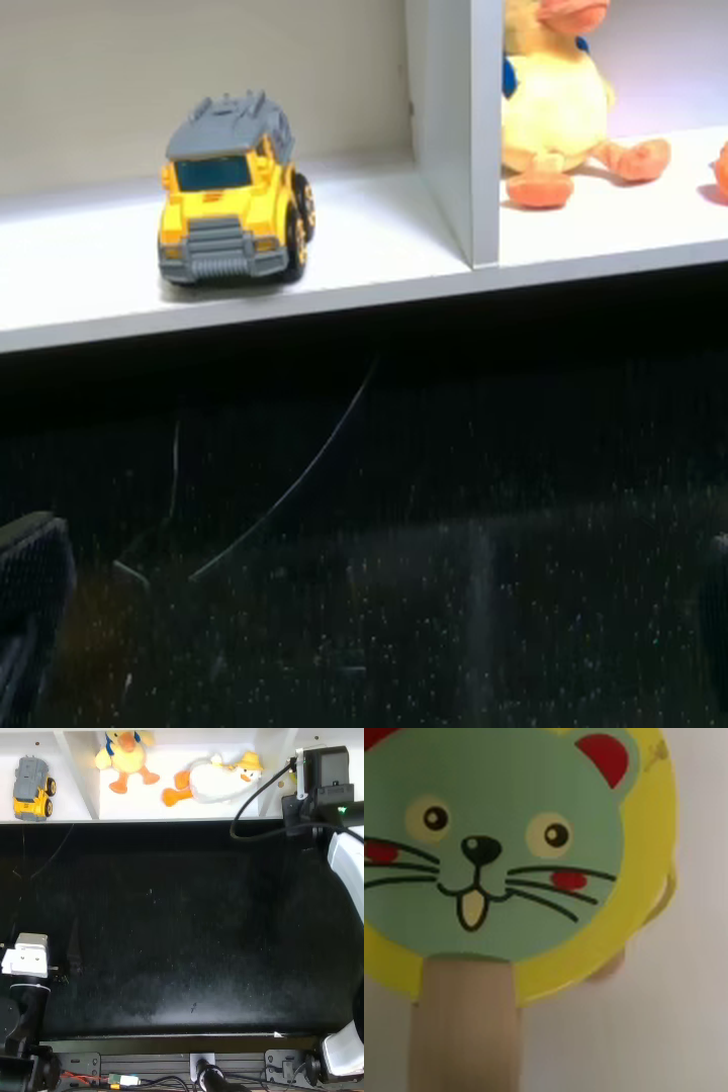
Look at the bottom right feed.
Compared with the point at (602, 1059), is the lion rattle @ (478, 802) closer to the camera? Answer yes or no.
Yes.

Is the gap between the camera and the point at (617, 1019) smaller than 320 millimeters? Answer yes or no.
Yes.

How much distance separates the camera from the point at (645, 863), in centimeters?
9.5

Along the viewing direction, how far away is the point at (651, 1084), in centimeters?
13.0

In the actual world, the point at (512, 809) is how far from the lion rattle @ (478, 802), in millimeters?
4

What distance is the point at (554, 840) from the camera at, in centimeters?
9.2

